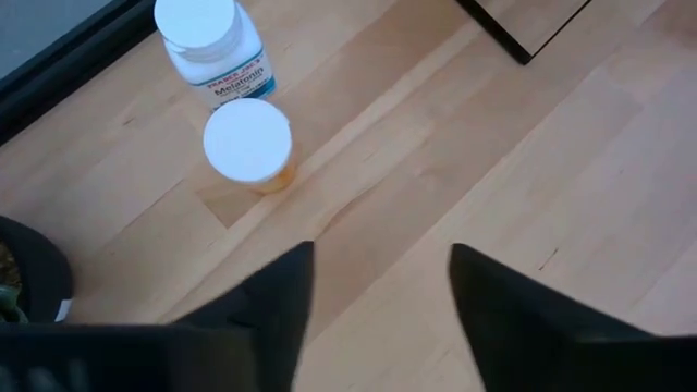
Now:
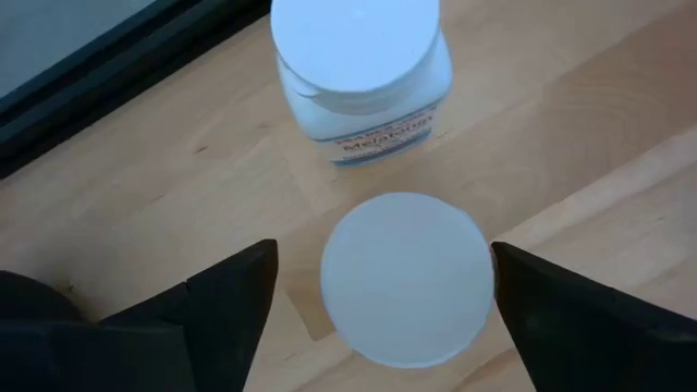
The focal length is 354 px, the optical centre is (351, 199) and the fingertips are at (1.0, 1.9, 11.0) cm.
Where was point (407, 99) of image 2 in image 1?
[236, 51]
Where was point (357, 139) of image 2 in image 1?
[220, 84]
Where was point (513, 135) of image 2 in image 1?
[326, 80]
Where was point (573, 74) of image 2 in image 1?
[356, 39]
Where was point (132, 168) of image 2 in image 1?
[77, 143]
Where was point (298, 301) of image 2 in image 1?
[212, 206]
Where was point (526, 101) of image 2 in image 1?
[331, 59]
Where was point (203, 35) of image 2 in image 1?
[117, 45]
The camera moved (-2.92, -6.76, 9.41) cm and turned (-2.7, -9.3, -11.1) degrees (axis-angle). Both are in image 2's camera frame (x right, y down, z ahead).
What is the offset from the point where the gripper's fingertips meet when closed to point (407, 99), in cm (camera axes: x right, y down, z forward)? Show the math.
Same point in image 1: (236, 51)
Lens distortion: small
With the camera's turn undone = (236, 51) rotated by (2.7, 9.3, 11.1) degrees = (326, 22)
Parallax in x = 326 − 407 = -81 px
Pixels from centre = 326 − 351 = -25 px
Depth = (focal length × move right − pixels from centre × move ahead) ÷ parallax = (354 × (-2.92) − (-25) × 9.41) ÷ (-81) = (-1033.68 − (-235.25)) ÷ (-81) = -798.43 ÷ (-81) = 9.9 cm
Right of the camera = (x − centre x) × depth ÷ focal length = (407 − 351) × 9.9 ÷ 354 = 1.6 cm
Down from the camera = (y − centre y) × depth ÷ focal length = (99 − 199) × 9.9 ÷ 354 = -2.8 cm
Offset = (right, down, depth) − fingertips = (1.6, -2.8, 9.9) − (1.0, 1.9, 11.0) = (0.6, -4.7, -1.1) cm
Would closing now pinch that exact spot? no
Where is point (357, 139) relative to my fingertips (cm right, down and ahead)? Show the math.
Same point in image 1: (220, 84)
Lens distortion: small
With the camera's turn undone = (220, 84) rotated by (2.7, 9.3, 11.1) degrees = (305, 53)
Parallax in y = 53 − 139 = -86 px
Pixels from centre = 53 − 199 = -146 px
Depth = (focal length × move down − pixels from centre × move ahead) ÷ parallax = (354 × (-6.76) − (-146) × 9.41) ÷ (-86) = (-2393.04 − (-1373.86)) ÷ (-86) = -1019.18 ÷ (-86) = 11.9 cm
Right of the camera = (x − centre x) × depth ÷ focal length = (357 − 351) × 11.9 ÷ 354 = 0.2 cm
Down from the camera = (y − centre y) × depth ÷ focal length = (139 − 199) × 11.9 ÷ 354 = -2.0 cm
Offset = (right, down, depth) − fingertips = (0.2, -2.0, 11.9) − (1.0, 1.9, 11.0) = (-0.8, -3.9, 0.9) cm
Would closing now pinch that exact spot? no
